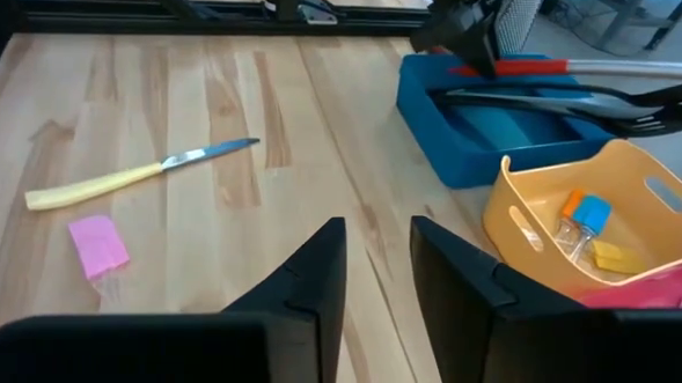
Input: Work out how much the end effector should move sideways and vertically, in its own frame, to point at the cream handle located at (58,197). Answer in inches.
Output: To center the cream handle located at (58,197) on the tool axis, the gripper moves 10.6 inches left and 3.2 inches down.
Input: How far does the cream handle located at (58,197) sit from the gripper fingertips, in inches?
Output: The separation between the fingertips and the cream handle measures 13.6 inches.
